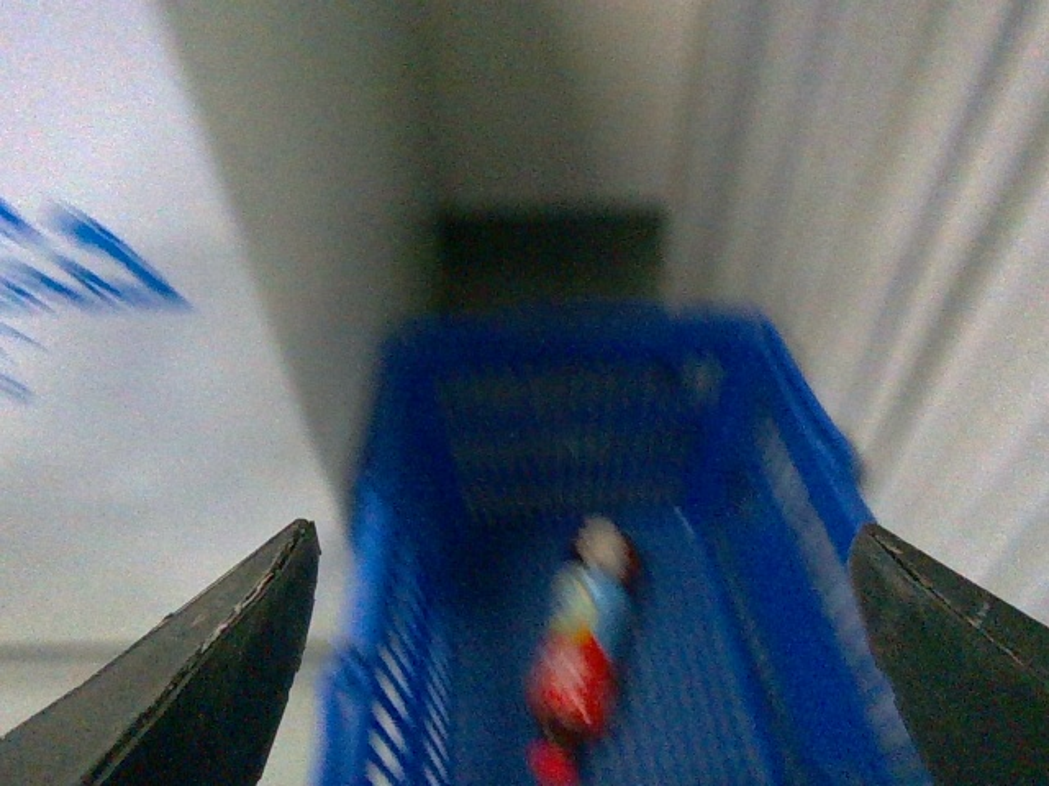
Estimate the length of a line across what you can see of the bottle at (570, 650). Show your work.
Real span: about 6.6 cm
Edges: (542, 643), (615, 662)
Span in the image = sqrt((615 - 542)^2 + (662 - 643)^2) = 75 px
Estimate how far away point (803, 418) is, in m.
0.403
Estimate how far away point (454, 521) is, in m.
0.606
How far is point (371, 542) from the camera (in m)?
0.383
